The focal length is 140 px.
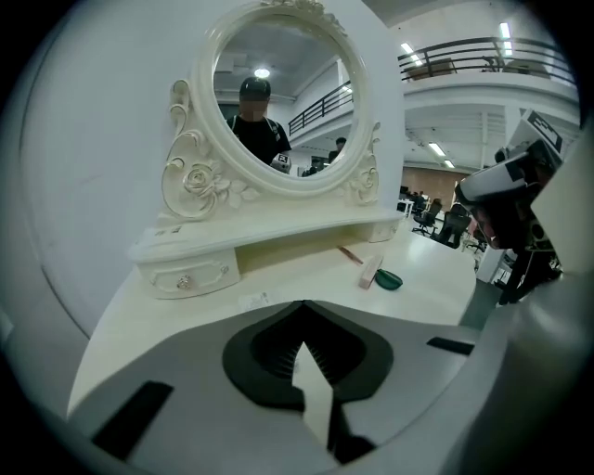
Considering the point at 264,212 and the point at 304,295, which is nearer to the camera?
the point at 304,295

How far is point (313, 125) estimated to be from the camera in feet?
12.248

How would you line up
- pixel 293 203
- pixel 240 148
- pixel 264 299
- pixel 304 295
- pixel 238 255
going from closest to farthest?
pixel 264 299 < pixel 304 295 < pixel 240 148 < pixel 238 255 < pixel 293 203

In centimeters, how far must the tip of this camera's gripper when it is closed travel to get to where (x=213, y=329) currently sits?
7.2

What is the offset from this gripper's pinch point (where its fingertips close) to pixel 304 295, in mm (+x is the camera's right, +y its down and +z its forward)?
(6, 53, 119)

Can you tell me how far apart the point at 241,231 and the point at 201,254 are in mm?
83

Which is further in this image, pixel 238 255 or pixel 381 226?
pixel 381 226

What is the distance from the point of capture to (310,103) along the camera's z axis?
3623 millimetres

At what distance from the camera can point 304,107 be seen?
384.4cm

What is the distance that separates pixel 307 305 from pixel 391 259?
34.3 cm

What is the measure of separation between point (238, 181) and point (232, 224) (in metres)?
0.103

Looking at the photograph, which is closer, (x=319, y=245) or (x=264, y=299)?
(x=264, y=299)

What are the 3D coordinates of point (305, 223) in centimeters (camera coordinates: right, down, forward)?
(1.9, -2.3, 30.6)

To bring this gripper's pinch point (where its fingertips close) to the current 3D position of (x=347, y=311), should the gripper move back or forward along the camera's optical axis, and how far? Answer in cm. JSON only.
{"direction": "back", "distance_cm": 2.4}

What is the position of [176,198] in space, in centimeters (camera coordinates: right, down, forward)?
(-25.5, -7.6, 24.1)

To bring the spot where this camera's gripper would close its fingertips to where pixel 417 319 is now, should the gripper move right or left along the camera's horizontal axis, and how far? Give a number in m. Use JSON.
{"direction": "right", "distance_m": 0.184}

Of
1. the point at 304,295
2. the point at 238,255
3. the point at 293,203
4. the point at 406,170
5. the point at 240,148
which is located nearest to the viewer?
the point at 304,295

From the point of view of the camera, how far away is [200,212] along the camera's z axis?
0.923 feet

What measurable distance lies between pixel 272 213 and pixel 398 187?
0.725 m

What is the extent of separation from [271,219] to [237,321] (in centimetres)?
28.2

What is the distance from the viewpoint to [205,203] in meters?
0.280

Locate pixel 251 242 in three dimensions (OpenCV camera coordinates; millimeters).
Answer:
(-78, 16, 236)

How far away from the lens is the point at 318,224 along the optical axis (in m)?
0.303

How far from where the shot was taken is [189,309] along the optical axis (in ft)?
0.594

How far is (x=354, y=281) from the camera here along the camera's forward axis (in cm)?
26.1

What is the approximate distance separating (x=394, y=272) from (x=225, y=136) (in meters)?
0.482

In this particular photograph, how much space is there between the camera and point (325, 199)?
1.391ft
